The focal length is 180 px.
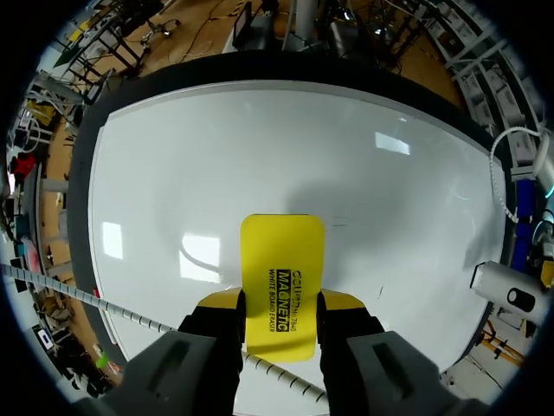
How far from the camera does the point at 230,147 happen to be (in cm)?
17.7

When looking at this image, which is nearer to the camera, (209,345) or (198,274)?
(209,345)

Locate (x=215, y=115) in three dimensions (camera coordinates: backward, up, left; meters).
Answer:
(-0.176, 0.109, 0.074)

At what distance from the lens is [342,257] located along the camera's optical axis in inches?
7.04

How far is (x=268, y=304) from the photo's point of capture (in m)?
0.095

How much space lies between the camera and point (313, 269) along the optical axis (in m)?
0.096

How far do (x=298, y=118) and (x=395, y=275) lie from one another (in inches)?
8.33

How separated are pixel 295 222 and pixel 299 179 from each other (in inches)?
3.45

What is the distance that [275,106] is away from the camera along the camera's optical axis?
0.175 m

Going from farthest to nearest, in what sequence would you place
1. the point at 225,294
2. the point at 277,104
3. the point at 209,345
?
the point at 277,104, the point at 225,294, the point at 209,345

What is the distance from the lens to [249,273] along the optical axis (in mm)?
96

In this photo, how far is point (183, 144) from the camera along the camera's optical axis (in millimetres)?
177

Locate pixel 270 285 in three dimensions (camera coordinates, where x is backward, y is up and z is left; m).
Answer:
(-0.096, -0.041, 0.006)

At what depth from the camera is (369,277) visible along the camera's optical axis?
7.06 inches

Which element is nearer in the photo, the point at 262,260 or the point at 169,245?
the point at 262,260

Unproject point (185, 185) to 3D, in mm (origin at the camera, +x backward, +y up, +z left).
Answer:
(-178, 30, 104)

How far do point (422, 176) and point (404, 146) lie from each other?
4.5 cm

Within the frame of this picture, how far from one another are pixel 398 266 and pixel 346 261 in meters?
0.073

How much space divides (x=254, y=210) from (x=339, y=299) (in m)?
0.119

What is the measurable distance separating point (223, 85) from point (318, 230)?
0.202 metres

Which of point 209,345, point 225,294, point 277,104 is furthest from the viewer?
point 277,104

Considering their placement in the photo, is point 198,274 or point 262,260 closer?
point 262,260

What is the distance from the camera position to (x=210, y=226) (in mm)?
179
